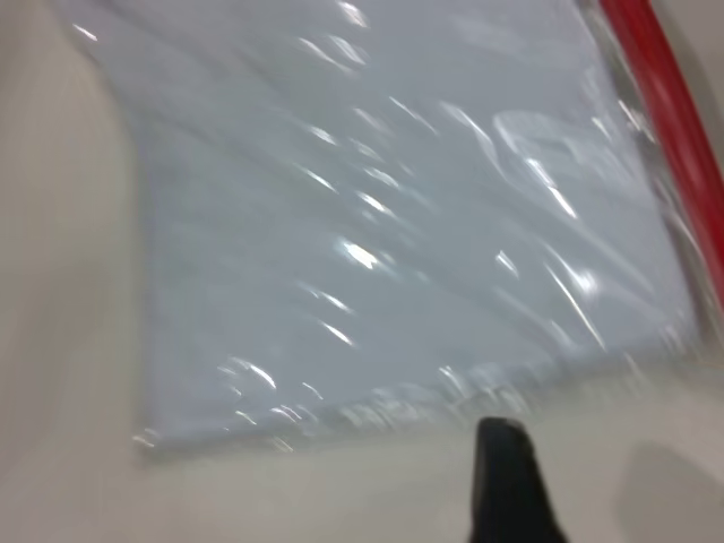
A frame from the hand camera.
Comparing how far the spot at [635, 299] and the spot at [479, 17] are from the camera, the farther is the spot at [479, 17].
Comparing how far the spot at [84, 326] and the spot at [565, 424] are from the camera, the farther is the spot at [84, 326].
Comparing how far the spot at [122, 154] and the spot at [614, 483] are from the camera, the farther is the spot at [122, 154].
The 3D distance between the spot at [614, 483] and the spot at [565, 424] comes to 1.8 cm.
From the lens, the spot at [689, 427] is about 15.7 cm away.
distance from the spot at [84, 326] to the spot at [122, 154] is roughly 8.1 cm
